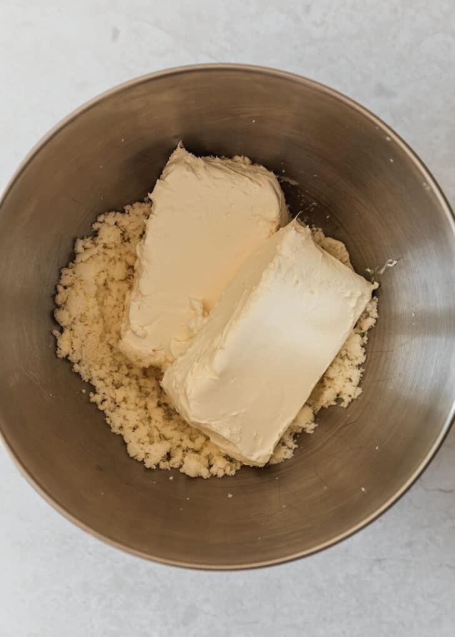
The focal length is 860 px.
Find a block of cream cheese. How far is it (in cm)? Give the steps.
Position in the image: (267, 344)
Edges: (209, 436), (324, 250)
Size in the image = √((324 − 209)² + (436 − 250)²) = 219 px
Physical size ≈ 10.0 cm
Distance from the camera = focal length × physical size ÷ size in the image = 860 × 10.0 ÷ 219 = 39.3 cm
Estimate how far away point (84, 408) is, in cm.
40.4
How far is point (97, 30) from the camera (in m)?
0.433
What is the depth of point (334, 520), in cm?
37.8
